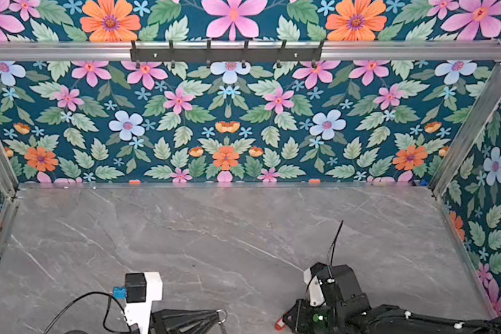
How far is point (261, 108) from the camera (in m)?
1.085
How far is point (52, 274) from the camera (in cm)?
105.1
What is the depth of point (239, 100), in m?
1.068
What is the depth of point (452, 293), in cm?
102.1
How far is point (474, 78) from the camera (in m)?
1.021
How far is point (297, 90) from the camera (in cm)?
105.0
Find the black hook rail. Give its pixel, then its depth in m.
(173, 55), 0.935 m
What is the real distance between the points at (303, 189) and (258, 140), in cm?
19.2
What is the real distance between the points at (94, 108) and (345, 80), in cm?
59.2
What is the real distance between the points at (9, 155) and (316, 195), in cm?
83.1
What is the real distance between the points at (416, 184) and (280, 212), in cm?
41.2
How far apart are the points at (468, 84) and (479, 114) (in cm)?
8.0
